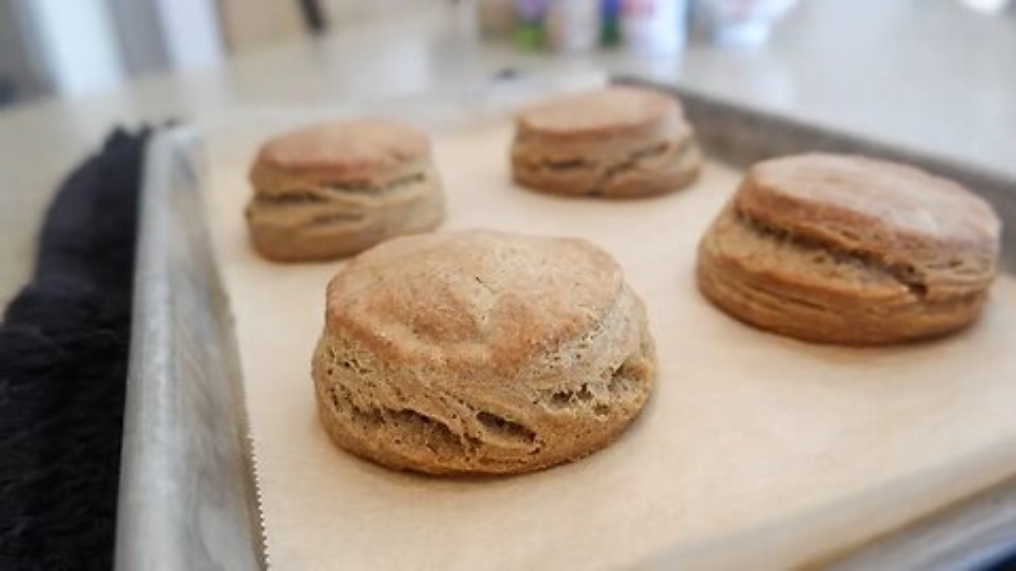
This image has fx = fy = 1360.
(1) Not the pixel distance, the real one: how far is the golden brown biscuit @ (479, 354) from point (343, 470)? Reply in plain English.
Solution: roughly 3.8 centimeters
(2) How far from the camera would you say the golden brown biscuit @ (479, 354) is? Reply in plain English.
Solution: It's about 26.9 centimeters away.
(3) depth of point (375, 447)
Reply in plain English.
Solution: Roughly 27.4 centimeters from the viewpoint.
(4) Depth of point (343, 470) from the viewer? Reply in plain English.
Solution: 27.7 centimeters from the camera.
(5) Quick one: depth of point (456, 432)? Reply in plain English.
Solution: It's roughly 26.9 centimeters from the lens.
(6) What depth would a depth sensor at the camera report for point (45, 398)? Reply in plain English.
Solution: 28.8 centimeters, roughly.
